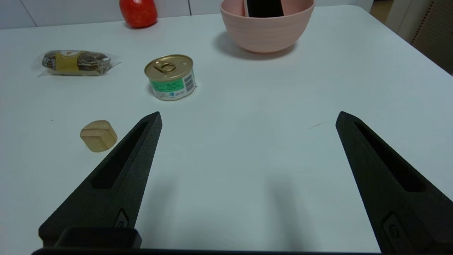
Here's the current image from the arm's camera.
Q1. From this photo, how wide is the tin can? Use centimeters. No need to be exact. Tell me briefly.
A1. roughly 6 cm

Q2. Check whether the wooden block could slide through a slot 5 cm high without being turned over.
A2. yes

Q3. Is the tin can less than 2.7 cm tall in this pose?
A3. no

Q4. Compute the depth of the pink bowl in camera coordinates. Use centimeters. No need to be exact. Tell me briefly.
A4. Somewhere near 34 cm.

